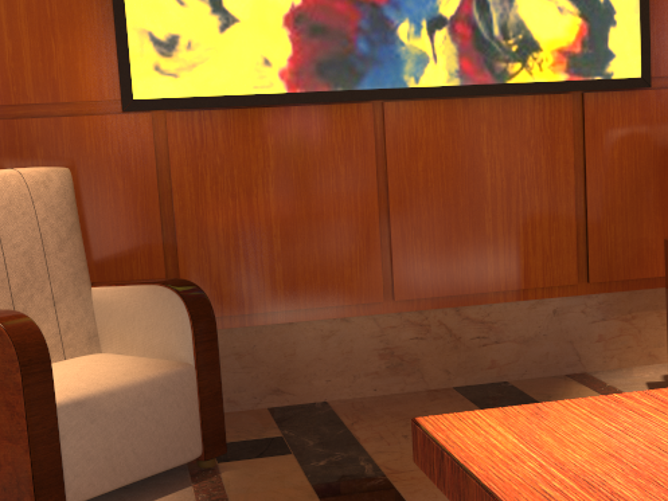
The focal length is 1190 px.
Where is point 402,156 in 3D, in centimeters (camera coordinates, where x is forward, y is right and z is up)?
(450, 26, 35)

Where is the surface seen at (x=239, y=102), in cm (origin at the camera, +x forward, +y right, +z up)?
(430, -33, 52)

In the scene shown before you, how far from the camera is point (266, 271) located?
4.45m

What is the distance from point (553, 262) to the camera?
465 centimetres

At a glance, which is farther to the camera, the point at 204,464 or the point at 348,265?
the point at 348,265

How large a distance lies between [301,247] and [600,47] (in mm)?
1374

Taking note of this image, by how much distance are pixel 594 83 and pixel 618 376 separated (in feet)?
3.79

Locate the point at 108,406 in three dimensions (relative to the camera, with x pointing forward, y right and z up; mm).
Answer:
(3418, -634, -442)

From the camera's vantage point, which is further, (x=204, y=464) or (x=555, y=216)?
(x=555, y=216)

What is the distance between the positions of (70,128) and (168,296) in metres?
0.89

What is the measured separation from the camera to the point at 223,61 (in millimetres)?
4284

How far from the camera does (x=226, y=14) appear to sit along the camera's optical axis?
427 cm

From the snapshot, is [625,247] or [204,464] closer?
[204,464]

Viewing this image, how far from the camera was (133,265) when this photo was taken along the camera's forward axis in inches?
172

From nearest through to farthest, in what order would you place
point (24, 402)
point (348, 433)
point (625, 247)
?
point (24, 402), point (348, 433), point (625, 247)

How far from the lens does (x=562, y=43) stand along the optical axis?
4498 mm

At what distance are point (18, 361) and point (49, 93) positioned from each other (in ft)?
4.45

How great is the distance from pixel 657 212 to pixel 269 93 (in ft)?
5.34

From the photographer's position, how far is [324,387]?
4568 mm

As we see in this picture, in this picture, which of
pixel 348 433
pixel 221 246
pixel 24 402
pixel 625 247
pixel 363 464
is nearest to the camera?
pixel 24 402

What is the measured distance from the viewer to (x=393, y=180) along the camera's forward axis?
4499 mm

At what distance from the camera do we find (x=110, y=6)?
14.0 ft

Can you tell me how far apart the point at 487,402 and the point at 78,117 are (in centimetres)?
178
